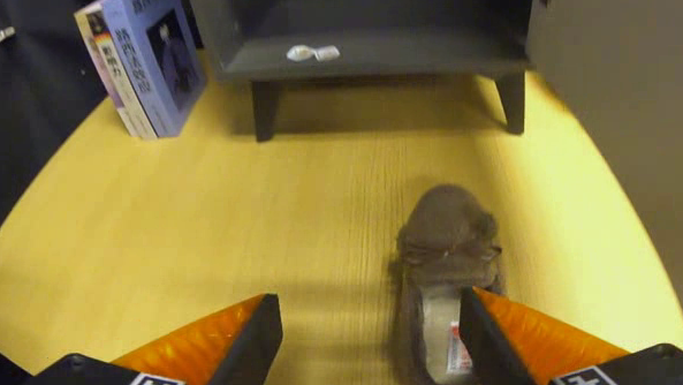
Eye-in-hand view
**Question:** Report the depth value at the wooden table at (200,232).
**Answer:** Around 388 millimetres.

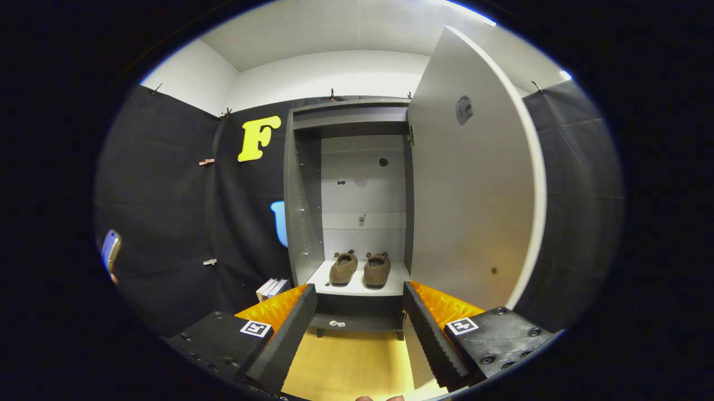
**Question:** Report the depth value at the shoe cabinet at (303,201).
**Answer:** Around 561 millimetres.

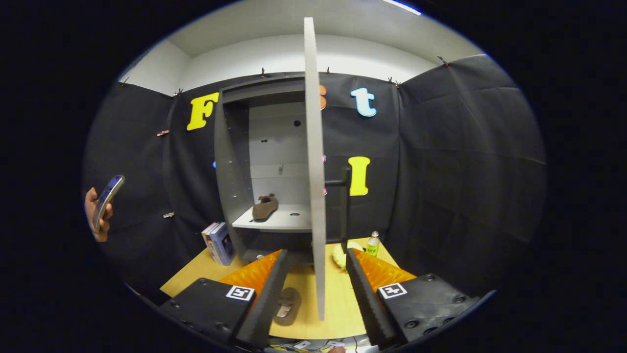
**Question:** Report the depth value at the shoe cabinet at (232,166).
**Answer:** Around 597 millimetres.

